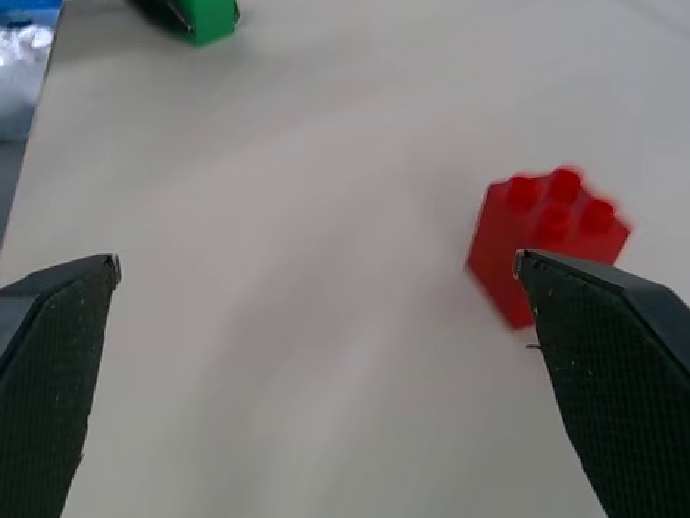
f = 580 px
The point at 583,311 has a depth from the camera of 0.087 m.
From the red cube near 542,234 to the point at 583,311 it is 0.093 m.
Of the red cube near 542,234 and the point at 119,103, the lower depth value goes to the red cube near 542,234.
